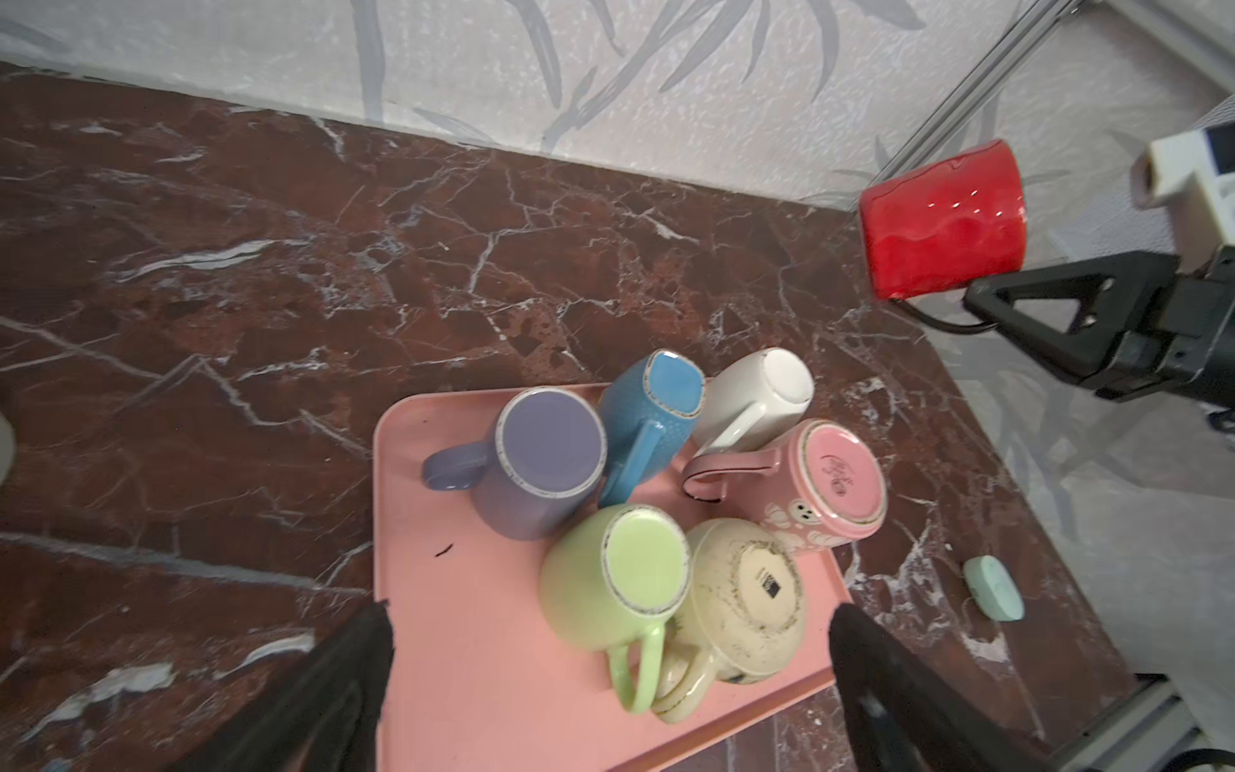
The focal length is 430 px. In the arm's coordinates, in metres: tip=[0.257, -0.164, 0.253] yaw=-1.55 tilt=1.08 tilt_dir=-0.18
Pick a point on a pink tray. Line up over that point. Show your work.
Pink tray: pixel (503, 700)
Where the gripper would land: (481, 672)
Gap right in the image ≈ 0.017 m
Gap up in the image ≈ -0.014 m
Image right, in the arm's axes = (cos(yaw), sin(yaw)) = (cos(-1.55), sin(-1.55)) = (0.021, -1.000)
Image up, in the arm's axes = (-sin(yaw), cos(yaw)) = (1.000, 0.021)
Move = gap right * image right + gap up * image up = 0.017 * (0.021, -1.000) + (-0.014) * (1.000, 0.021) = (-0.014, -0.017) m
New position = tip + move = (0.257, -0.164) + (-0.014, -0.017) = (0.243, -0.181) m
Distance to move = sqrt((-0.014)^2 + (-0.017)^2) = 0.022 m
Already lined up (within 0.02 m)? 0.022 >= 0.02, so no
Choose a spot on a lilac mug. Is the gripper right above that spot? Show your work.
Lilac mug: pixel (529, 473)
Where the gripper would land: (481, 672)
Gap right in the image ≈ 0.004 m
Gap up in the image ≈ 0.095 m
Image right, in the arm's axes = (cos(yaw), sin(yaw)) = (cos(-1.55), sin(-1.55)) = (0.021, -1.000)
Image up, in the arm's axes = (-sin(yaw), cos(yaw)) = (1.000, 0.021)
Move = gap right * image right + gap up * image up = 0.004 * (0.021, -1.000) + 0.095 * (1.000, 0.021) = (0.095, -0.002) m
New position = tip + move = (0.257, -0.164) + (0.095, -0.002) = (0.352, -0.166) m
Distance to move = sqrt(0.095^2 + (-0.002)^2) = 0.095 m
Lined up (within 0.02 m)? 0.095 >= 0.02, so no
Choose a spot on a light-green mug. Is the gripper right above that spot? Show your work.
Light-green mug: pixel (615, 572)
Where the gripper would land: (481, 672)
Gap right in the image ≈ 0.054 m
Gap up in the image ≈ 0.042 m
Image right, in the arm's axes = (cos(yaw), sin(yaw)) = (cos(-1.55), sin(-1.55)) = (0.021, -1.000)
Image up, in the arm's axes = (-sin(yaw), cos(yaw)) = (1.000, 0.021)
Move = gap right * image right + gap up * image up = 0.054 * (0.021, -1.000) + 0.042 * (1.000, 0.021) = (0.043, -0.053) m
New position = tip + move = (0.257, -0.164) + (0.043, -0.053) = (0.300, -0.217) m
Distance to move = sqrt(0.043^2 + (-0.053)^2) = 0.068 m
Lined up (within 0.02 m)? 0.068 >= 0.02, so no
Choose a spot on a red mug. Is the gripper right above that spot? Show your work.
Red mug: pixel (945, 215)
Where the gripper would land: (481, 672)
Gap right in the image ≈ 0.228 m
Gap up in the image ≈ 0.227 m
Image right, in the arm's axes = (cos(yaw), sin(yaw)) = (cos(-1.55), sin(-1.55)) = (0.021, -1.000)
Image up, in the arm's axes = (-sin(yaw), cos(yaw)) = (1.000, 0.021)
Move = gap right * image right + gap up * image up = 0.228 * (0.021, -1.000) + 0.227 * (1.000, 0.021) = (0.232, -0.223) m
New position = tip + move = (0.257, -0.164) + (0.232, -0.223) = (0.489, -0.387) m
Distance to move = sqrt(0.232^2 + (-0.223)^2) = 0.322 m
Lined up (within 0.02 m)? 0.322 >= 0.02, so no
